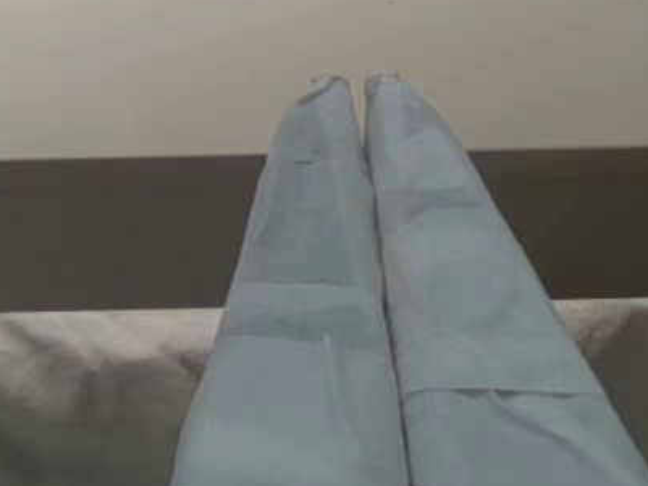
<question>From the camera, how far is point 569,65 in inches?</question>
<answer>17.0 inches.</answer>
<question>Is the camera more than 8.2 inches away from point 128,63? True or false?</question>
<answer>True.</answer>
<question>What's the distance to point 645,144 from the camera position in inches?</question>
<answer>15.9 inches.</answer>
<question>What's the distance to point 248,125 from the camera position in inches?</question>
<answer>15.9 inches.</answer>
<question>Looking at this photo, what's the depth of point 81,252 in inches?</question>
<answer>16.9 inches.</answer>
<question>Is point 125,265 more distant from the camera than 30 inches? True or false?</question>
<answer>False.</answer>
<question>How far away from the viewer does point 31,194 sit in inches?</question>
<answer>15.8 inches.</answer>
